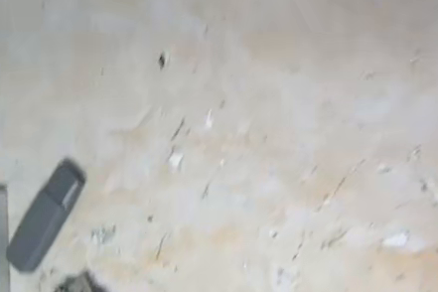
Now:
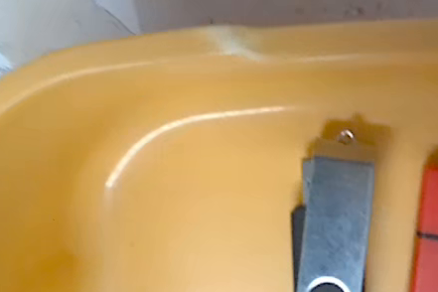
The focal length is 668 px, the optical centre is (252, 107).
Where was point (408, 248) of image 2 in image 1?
out of view
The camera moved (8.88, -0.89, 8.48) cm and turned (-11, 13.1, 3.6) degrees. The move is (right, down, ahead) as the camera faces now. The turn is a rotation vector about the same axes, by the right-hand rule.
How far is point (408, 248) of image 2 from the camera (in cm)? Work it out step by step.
Match in image 1: out of view, so can't triangulate
Depth by eye ≈ 17.8 cm
